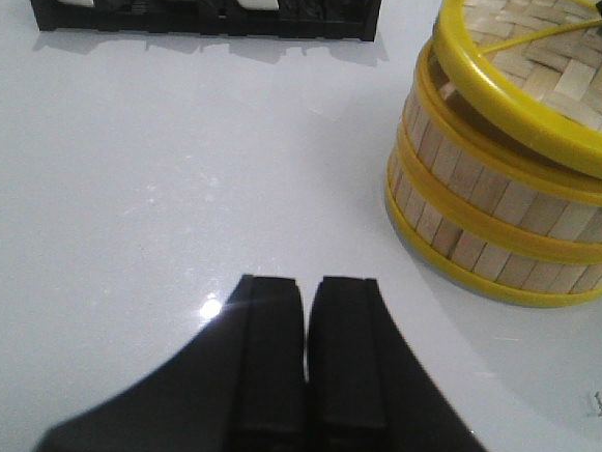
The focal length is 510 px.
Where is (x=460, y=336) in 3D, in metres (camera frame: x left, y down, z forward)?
(-0.114, 0.079, 0.369)

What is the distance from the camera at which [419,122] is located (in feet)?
1.205

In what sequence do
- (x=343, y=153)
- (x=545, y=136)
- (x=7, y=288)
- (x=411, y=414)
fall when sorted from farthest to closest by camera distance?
1. (x=343, y=153)
2. (x=7, y=288)
3. (x=545, y=136)
4. (x=411, y=414)

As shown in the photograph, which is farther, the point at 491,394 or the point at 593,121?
the point at 491,394

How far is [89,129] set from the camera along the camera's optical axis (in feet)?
1.593

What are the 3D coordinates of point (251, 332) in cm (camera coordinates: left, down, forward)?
(0.9, 1.9, 9.2)

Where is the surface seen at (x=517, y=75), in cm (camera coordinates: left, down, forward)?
(-14.1, -9.8, 32.6)

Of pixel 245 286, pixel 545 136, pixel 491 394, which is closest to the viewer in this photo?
pixel 245 286

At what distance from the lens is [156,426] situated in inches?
2.62

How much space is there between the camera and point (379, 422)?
7.4 cm

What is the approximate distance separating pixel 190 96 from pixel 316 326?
0.477 metres

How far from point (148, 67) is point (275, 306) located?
0.524 meters

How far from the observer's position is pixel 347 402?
0.252 ft

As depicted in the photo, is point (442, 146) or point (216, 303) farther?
point (216, 303)

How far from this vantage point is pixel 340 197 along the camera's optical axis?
0.452 meters

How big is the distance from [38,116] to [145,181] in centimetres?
14.4

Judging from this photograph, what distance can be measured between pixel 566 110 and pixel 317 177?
0.713 feet

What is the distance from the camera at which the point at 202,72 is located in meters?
0.563

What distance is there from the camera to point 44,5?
1.895ft

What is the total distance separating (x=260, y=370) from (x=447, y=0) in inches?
13.81

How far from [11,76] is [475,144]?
47.7 centimetres

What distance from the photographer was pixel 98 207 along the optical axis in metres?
0.421

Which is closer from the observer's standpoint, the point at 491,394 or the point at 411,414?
the point at 411,414
